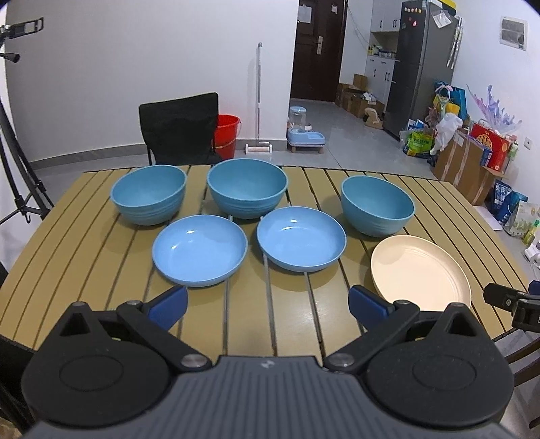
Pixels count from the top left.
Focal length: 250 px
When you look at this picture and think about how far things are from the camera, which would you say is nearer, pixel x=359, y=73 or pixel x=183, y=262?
pixel x=183, y=262
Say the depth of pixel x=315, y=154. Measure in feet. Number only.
6.4
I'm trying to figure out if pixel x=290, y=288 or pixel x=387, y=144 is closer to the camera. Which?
pixel x=290, y=288
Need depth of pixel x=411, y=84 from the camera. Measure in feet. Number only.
6.9
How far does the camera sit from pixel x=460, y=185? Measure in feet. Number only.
5.2
